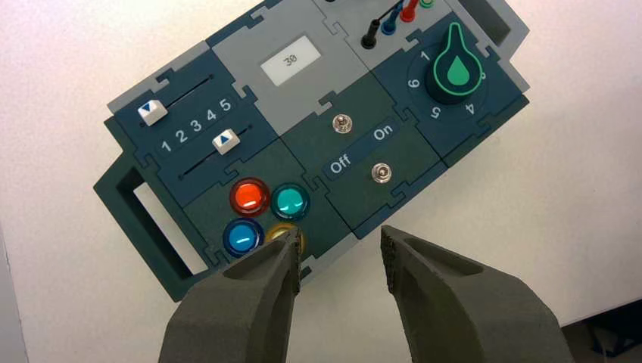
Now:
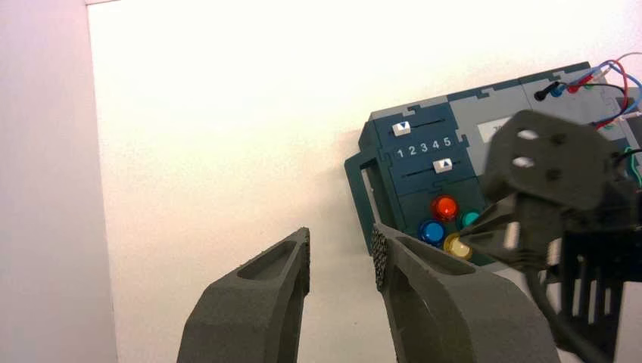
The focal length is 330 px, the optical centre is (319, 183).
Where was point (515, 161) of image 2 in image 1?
moved
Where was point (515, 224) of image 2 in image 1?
moved
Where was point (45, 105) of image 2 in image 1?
out of view
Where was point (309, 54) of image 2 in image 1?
out of view
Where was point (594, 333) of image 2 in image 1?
moved
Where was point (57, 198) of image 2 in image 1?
out of view
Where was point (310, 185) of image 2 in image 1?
hidden
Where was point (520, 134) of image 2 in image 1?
moved
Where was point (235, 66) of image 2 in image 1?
out of view
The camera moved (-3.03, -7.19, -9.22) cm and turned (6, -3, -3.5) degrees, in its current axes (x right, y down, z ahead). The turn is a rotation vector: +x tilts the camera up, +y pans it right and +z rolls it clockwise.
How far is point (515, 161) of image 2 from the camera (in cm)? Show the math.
Match in image 1: it moved, so can't triangulate
Depth by eye ≈ 15.1 cm
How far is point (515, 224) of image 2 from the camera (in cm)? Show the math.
Match in image 1: it moved, so can't triangulate
Depth by eye ≈ 16.2 cm
